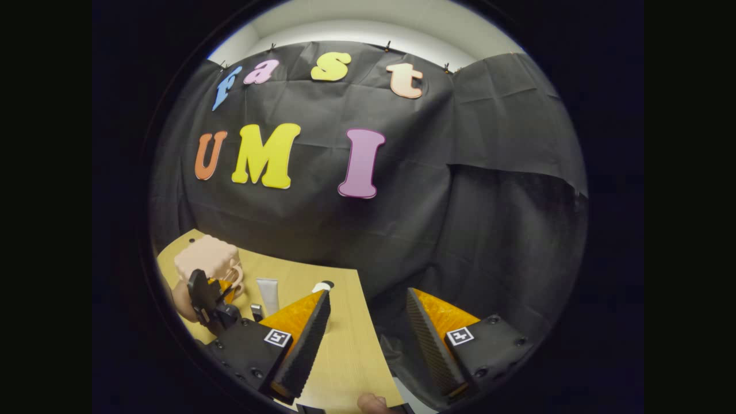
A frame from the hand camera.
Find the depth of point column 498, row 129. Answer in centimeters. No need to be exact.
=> About 55 cm
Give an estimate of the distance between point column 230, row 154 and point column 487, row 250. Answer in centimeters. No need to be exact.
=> About 124 cm
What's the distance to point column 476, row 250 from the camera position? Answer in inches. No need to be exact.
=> About 28 in
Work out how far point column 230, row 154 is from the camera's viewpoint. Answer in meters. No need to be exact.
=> About 0.67 m
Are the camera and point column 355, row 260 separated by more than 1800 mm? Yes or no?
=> No
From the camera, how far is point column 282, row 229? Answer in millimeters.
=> About 767 mm
